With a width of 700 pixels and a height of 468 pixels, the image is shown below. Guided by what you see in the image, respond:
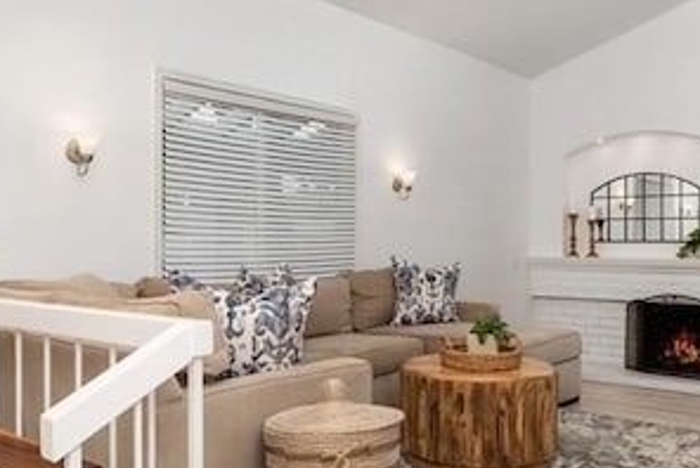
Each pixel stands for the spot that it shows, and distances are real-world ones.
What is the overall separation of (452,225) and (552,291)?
4.59 ft

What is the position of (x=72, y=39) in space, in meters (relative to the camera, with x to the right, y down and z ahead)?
(-1.43, -1.01, 3.86)

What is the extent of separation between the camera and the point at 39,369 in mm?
2672

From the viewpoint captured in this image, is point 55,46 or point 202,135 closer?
point 55,46

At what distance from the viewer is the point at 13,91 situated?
142 inches

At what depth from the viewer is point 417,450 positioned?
3803 mm

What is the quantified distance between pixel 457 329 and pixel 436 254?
1.26m

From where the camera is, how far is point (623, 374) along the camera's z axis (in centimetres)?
641

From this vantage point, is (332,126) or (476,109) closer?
(332,126)

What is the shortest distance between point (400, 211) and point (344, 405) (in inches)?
139

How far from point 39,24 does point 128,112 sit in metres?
0.63

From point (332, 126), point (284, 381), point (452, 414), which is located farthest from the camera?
point (332, 126)

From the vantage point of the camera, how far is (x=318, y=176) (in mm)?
5388

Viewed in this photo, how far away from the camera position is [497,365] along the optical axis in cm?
370

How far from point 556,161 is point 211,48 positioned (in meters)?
3.99

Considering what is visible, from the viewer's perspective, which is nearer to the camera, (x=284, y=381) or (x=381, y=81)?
(x=284, y=381)

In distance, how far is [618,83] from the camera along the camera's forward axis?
269 inches

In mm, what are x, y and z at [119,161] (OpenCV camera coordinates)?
(-1258, -394, 4093)

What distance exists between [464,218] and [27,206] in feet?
12.9

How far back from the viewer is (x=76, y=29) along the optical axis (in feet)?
12.7

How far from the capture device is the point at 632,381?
6237mm

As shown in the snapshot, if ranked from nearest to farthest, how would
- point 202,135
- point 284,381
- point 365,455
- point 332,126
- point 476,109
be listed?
point 365,455
point 284,381
point 202,135
point 332,126
point 476,109

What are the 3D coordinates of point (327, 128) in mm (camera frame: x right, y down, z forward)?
(-159, -775, 5458)
